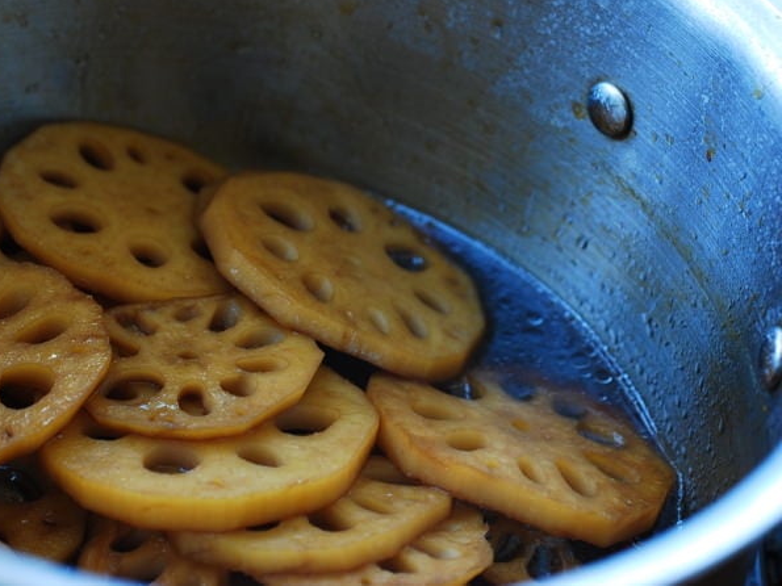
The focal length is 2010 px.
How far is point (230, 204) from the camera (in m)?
0.471
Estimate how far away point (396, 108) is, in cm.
51.4
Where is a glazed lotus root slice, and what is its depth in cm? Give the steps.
Position in the image: (221, 464)
Endpoints: (61, 485), (371, 443)
Size in pixels = sqrt((371 - 61)^2 + (485 - 443)^2) = 313 px
Actual size: about 6.3 cm
Distance from the camera = focal length * actual size / size in pixels = 2010 * 6.3 / 313 = 40.5 cm
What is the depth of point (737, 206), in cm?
44.3
